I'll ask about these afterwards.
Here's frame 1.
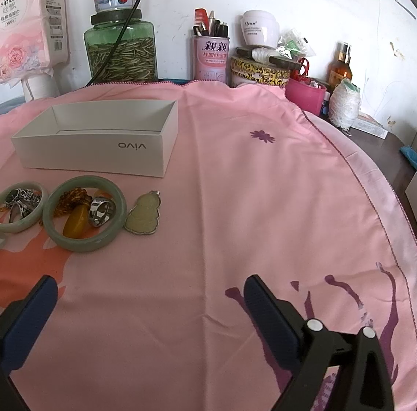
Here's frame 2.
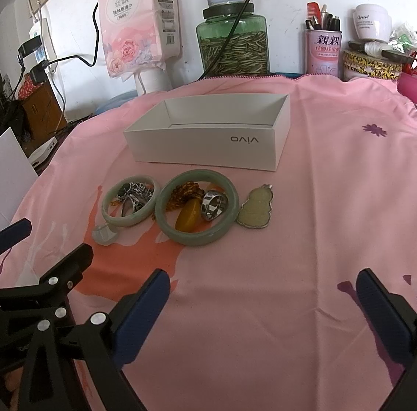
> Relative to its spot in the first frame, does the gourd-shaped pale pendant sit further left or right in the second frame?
right
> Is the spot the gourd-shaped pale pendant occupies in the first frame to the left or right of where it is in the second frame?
left
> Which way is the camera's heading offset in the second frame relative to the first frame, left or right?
left
